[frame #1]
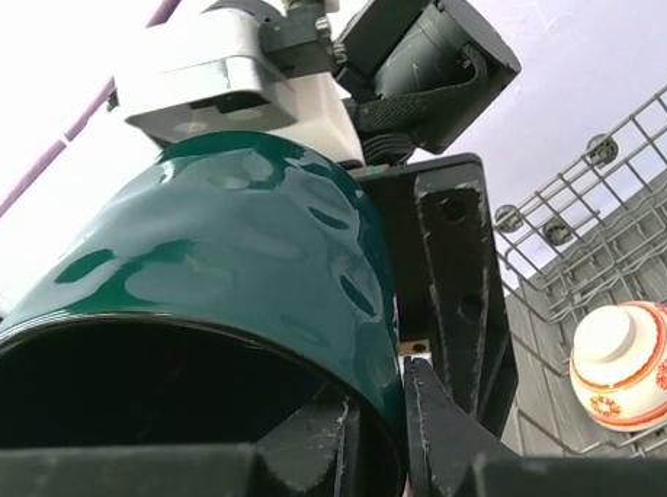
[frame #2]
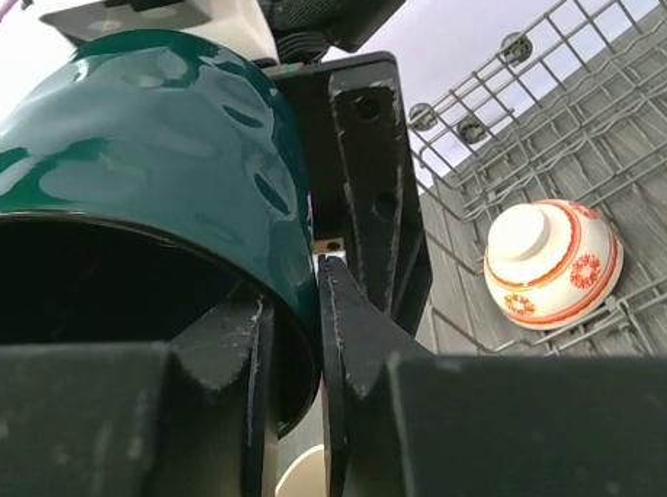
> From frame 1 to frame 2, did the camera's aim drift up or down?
down
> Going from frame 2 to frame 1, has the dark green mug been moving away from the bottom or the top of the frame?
the top
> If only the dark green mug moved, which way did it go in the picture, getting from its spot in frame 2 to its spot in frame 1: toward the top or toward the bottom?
toward the bottom
